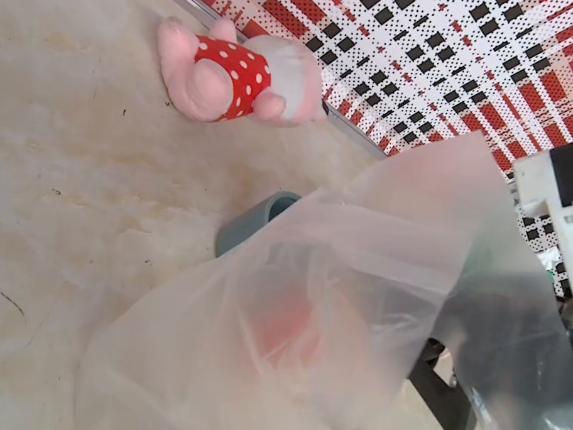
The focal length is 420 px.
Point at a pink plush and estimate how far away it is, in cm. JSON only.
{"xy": [225, 80], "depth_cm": 36.8}
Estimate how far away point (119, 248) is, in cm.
32.1
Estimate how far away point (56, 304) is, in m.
0.276
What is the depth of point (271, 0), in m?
0.549
